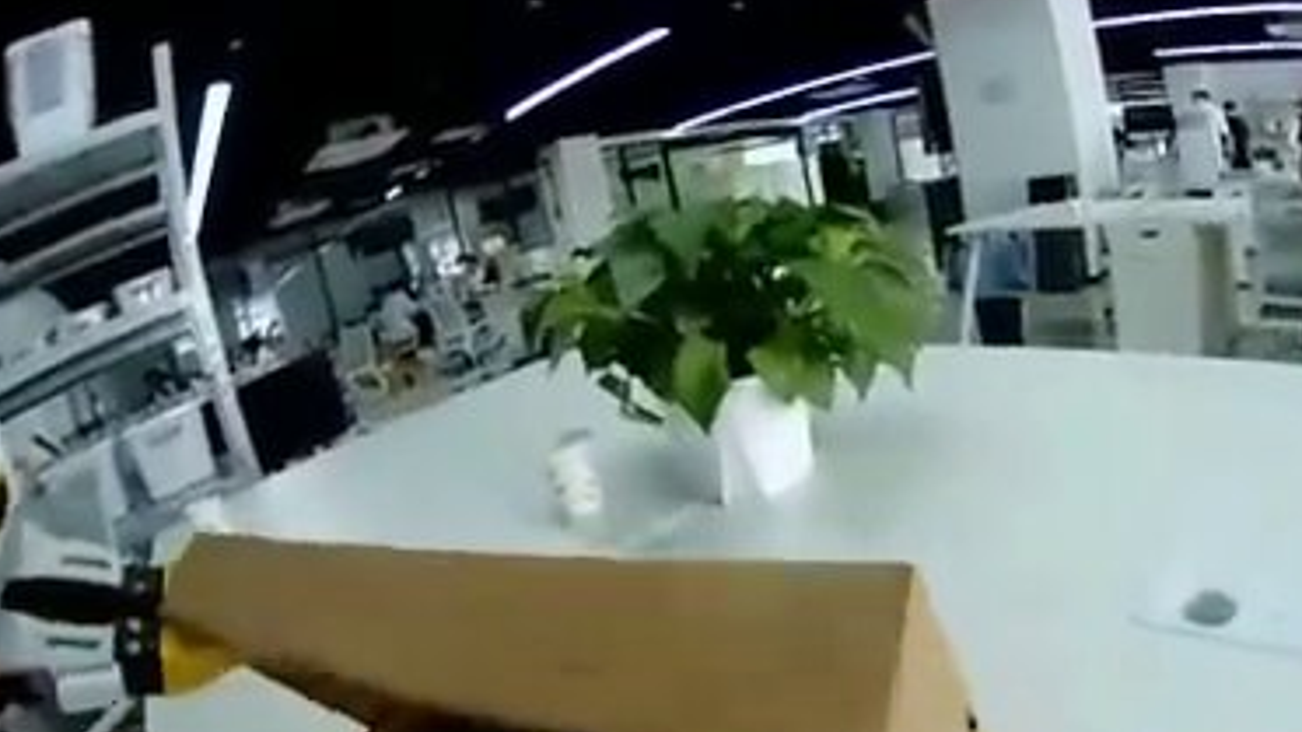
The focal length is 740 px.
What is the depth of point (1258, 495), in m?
0.52
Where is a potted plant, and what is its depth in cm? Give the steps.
Pixel: (722, 313)
Edge pixels: (649, 215), (829, 406)
Size in pixels = √((829 - 649)² + (406 - 215)²) = 262 px
Actual size ≈ 23.4 cm
Depth = focal length · actual size / size in pixels = 740 · 23.4 / 262 = 66.1 cm
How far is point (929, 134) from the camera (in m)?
5.46
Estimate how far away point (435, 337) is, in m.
5.30
